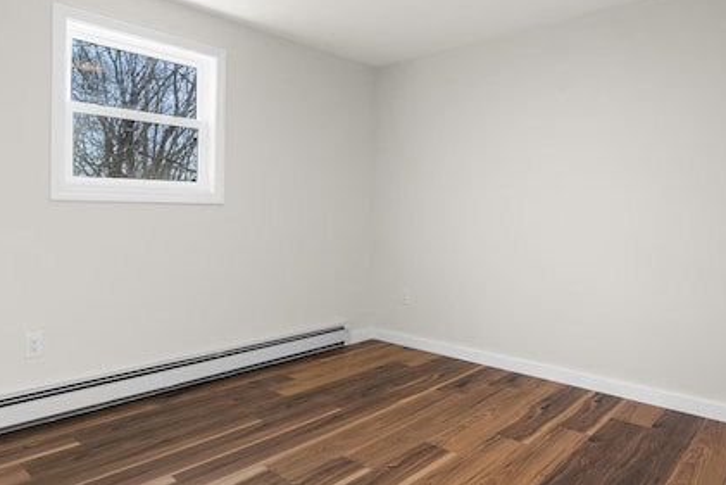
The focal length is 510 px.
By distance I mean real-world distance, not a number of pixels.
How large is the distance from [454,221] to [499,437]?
71.5 inches

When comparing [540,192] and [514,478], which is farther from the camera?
[540,192]

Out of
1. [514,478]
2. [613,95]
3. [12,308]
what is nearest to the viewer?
[514,478]

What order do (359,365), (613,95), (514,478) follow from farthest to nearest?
1. (359,365)
2. (613,95)
3. (514,478)

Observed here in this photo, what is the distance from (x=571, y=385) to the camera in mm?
3347

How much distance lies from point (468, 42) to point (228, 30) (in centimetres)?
175

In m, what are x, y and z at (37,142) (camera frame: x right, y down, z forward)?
(-1.69, -0.52, 2.66)

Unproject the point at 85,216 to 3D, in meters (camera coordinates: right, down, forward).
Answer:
(-1.54, -0.15, 2.87)

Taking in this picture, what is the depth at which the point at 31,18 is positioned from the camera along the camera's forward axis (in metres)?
2.60

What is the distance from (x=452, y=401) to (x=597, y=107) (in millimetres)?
2055

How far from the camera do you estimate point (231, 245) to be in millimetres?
3578

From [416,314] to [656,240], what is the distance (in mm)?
1939

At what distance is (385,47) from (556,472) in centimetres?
313

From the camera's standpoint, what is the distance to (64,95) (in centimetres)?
275

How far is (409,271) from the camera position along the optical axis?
4.33 metres

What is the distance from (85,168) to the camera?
115 inches

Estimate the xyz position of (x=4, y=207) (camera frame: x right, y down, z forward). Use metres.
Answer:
(-1.78, -0.18, 2.58)

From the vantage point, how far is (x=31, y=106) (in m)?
2.63

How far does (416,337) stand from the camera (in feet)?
14.1

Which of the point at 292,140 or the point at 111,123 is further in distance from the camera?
the point at 292,140

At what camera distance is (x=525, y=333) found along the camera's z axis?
3605 mm

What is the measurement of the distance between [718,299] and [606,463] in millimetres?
1190

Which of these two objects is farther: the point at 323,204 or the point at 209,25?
the point at 323,204
